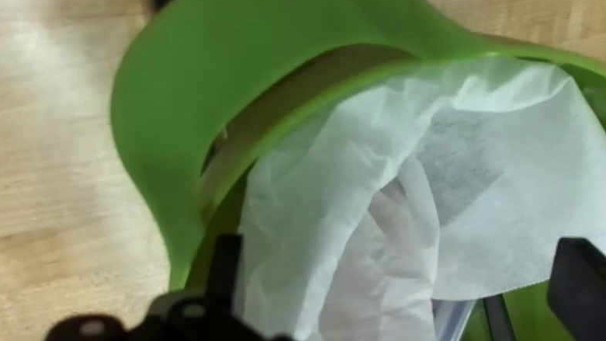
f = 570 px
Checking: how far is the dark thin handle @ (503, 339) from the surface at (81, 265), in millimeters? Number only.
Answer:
183
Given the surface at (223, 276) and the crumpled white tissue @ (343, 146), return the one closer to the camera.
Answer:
surface at (223, 276)
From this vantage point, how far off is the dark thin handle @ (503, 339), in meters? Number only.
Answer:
0.241
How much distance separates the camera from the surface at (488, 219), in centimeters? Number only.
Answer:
20.5
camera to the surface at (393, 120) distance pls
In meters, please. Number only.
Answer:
0.175
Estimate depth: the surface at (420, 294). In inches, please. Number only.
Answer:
7.6
